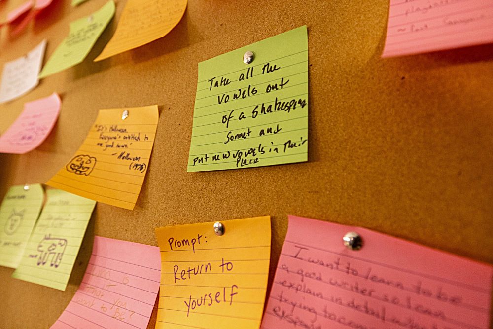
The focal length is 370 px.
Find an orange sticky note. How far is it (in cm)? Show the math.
Pixel: (112, 157)
Edge pixels: (81, 196), (156, 105)
Size in pixels = √((156 - 81)² + (196 - 105)²) = 118 px
Physical size ≈ 11.3 cm
Depth = focal length · physical size / size in pixels = 370 · 11.3 / 118 = 35.4 cm
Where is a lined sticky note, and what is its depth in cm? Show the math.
Pixel: (252, 106)
Edge pixels: (203, 170), (305, 26)
Size in pixels = √((305 - 203)² + (170 - 26)²) = 176 px
Physical size ≈ 13.5 cm
Depth = focal length · physical size / size in pixels = 370 · 13.5 / 176 = 28.4 cm
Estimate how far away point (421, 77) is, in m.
0.228
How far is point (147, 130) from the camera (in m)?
0.341
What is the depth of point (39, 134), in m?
0.431
